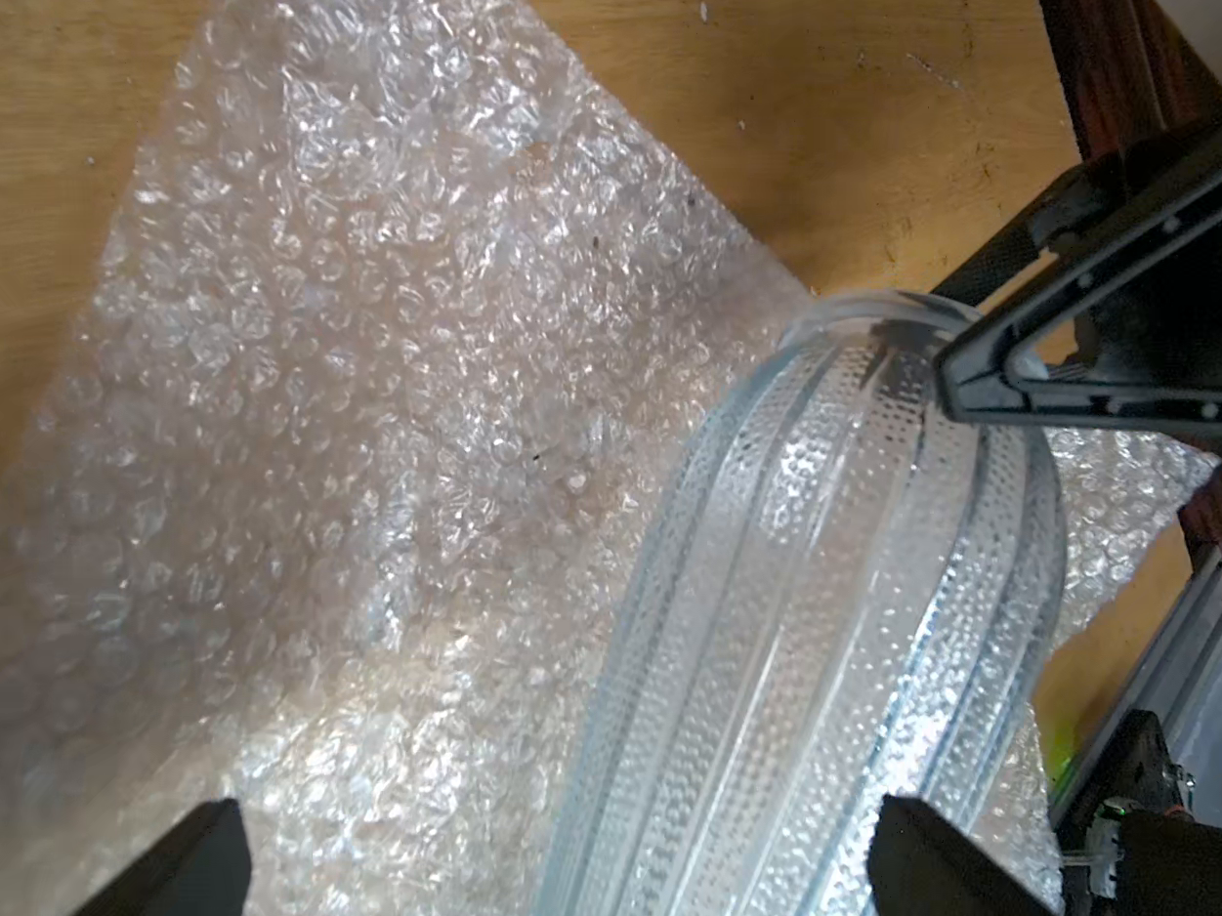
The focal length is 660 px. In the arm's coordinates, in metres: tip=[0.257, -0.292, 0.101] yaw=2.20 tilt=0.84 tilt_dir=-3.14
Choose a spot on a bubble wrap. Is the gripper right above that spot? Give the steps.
Bubble wrap: pixel (429, 311)
Spot straight below the gripper: (348, 724)
Error right in the image: about 0.018 m
Error up in the image: about 0.106 m
Image right, in the arm's axes = (cos(yaw), sin(yaw)) = (cos(2.20), sin(2.20)) = (-0.589, 0.808)
Image up, in the arm's axes = (-sin(yaw), cos(yaw)) = (-0.808, -0.589)
Move = error right * image right + error up * image up = 0.018 * (-0.589, 0.808) + 0.106 * (-0.808, -0.589) = (-0.096, -0.048) m
New position = tip + move = (0.257, -0.292) + (-0.096, -0.048) = (0.161, -0.340) m
Length of the move = sqrt((-0.096)^2 + (-0.048)^2) = 0.107 m
Lined up (within 0.02 m)? 0.107 >= 0.02, so no
